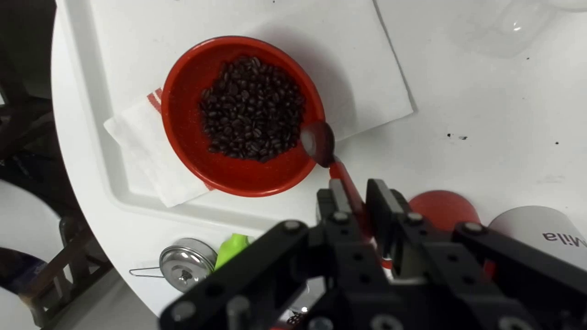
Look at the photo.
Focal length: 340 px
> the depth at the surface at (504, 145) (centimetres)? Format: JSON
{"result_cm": 32.5}
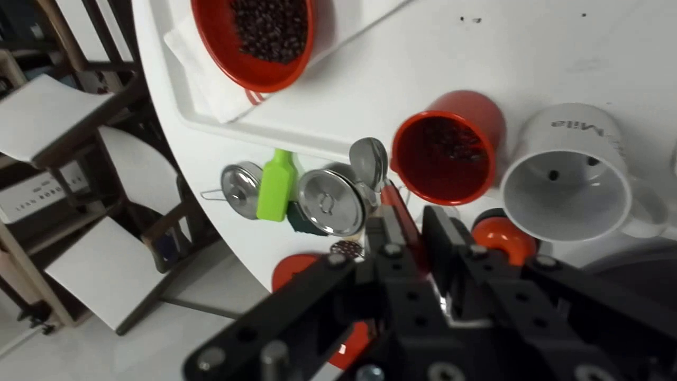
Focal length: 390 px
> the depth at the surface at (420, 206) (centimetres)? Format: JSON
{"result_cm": 46.8}
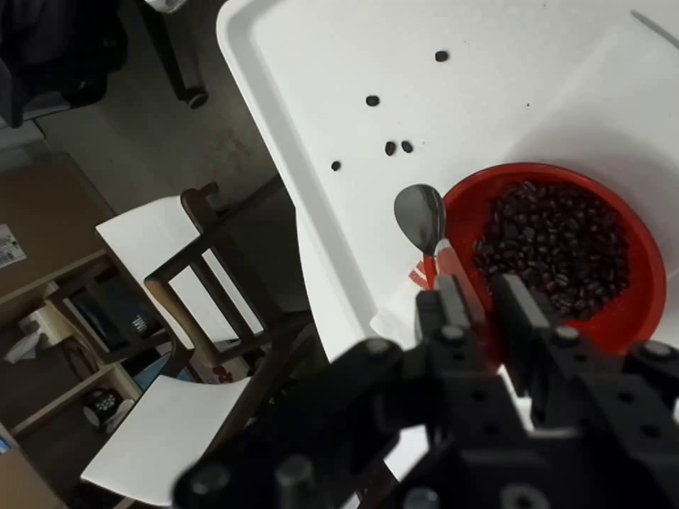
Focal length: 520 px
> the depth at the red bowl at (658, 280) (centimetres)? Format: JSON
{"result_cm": 29.7}
